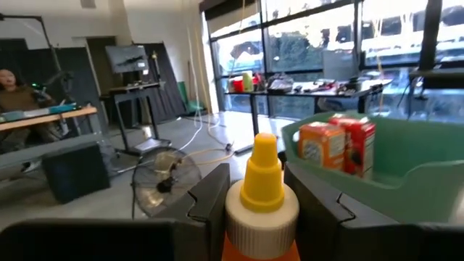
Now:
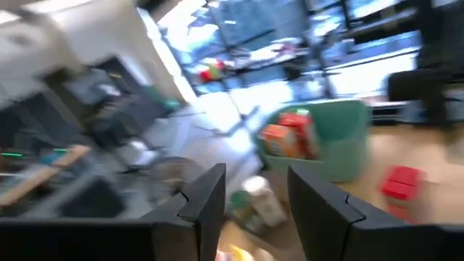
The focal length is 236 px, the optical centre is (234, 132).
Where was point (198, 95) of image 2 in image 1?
[222, 110]
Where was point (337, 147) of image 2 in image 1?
[429, 167]
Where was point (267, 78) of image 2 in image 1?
[294, 115]
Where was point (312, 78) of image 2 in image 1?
hidden
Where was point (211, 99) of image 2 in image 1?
[233, 117]
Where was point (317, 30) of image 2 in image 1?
[368, 80]
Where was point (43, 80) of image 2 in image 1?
[89, 38]
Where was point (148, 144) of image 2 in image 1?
[157, 134]
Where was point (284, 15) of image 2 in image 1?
[336, 59]
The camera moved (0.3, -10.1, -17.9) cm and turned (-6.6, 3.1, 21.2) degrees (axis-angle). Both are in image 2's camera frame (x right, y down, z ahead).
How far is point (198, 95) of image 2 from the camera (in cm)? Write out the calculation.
Same point in image 1: (222, 110)
Lens distortion: small
Corrected for the turn = (222, 110) rotated by (6.6, -3.1, -21.2) degrees = (197, 91)
Shift in y = 91 - 95 = -4 px, too small to triangulate
Estimated depth ≈ 492.3 cm
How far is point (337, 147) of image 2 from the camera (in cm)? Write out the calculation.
Same point in image 1: (429, 167)
Lens distortion: small
Corrected for the turn = (429, 167) rotated by (6.6, -3.1, -21.2) degrees = (404, 72)
Shift in y = 72 - 147 = -75 px
Pixels from centre = 72 - 132 = -60 px
Depth = (focal length * move down - pixels from centre * move ahead) / shift = (236 * (-10.1) - (-60) * (-17.9)) / (-75) = (-2383.6 - 1074) / (-75) = -3457.6 / (-75) = 46.1 cm
